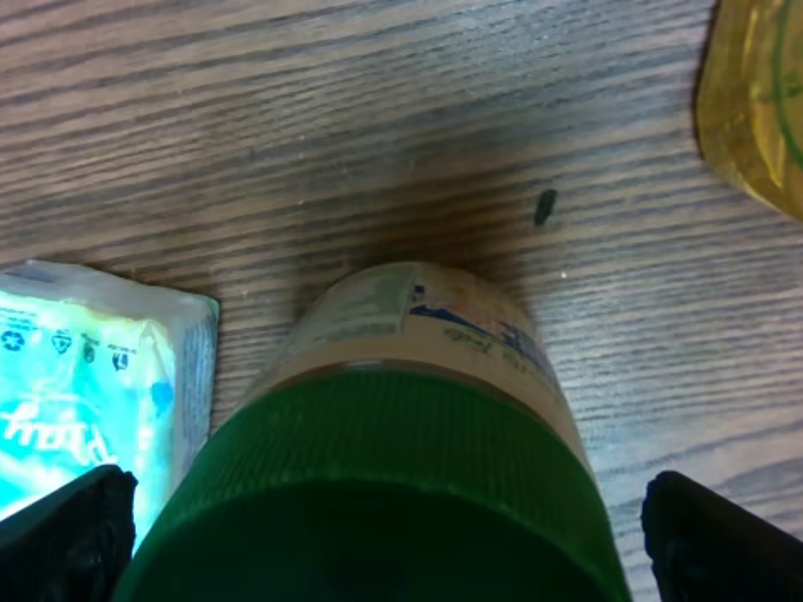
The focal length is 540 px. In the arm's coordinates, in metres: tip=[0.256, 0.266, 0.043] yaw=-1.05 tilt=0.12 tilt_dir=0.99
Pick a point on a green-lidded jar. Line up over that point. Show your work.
Green-lidded jar: at (390, 484)
Going straight down, the gripper lands at: (413, 370)
Error right in the picture ≈ 0.002 m
Error up in the picture ≈ 0.029 m (measured in the arm's xy plane; from this camera angle, the point appears below the landing spot)
Picture right, in the arm's axes = (cos(yaw), sin(yaw)) = (cos(-1.05), sin(-1.05)) = (0.498, -0.867)
Picture up, in the arm's axes = (-sin(yaw), cos(yaw)) = (0.867, 0.498)
Move = error right × picture right + error up × picture up = 0.002 × (0.498, -0.867) + 0.029 × (0.867, 0.498) = (0.026, 0.013) m
New position = tip + move = (0.256, 0.266) + (0.026, 0.013) = (0.282, 0.279) m
Distance to move = √(0.026² + 0.013²) = 0.029 m
Lined up before the move (within 0.02 m)? 0.029 ≥ 0.02, so no
